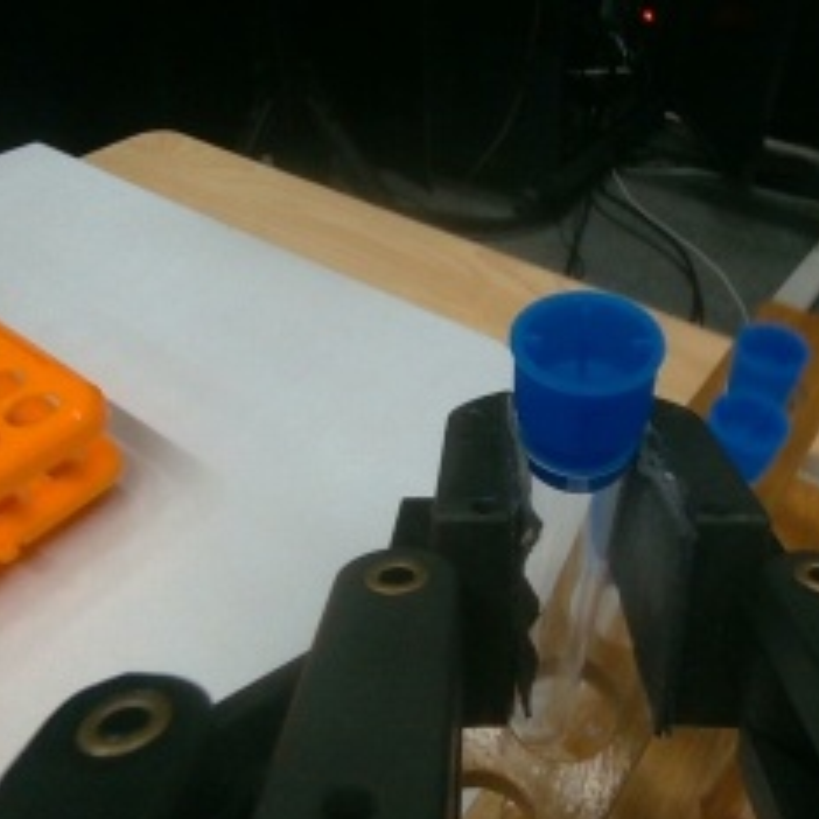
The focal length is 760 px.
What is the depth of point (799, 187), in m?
1.832
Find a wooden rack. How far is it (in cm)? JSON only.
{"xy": [803, 509], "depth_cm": 28.0}
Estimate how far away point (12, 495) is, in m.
0.267
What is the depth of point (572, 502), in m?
0.080
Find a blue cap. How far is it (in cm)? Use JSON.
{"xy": [586, 376], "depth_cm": 7.3}
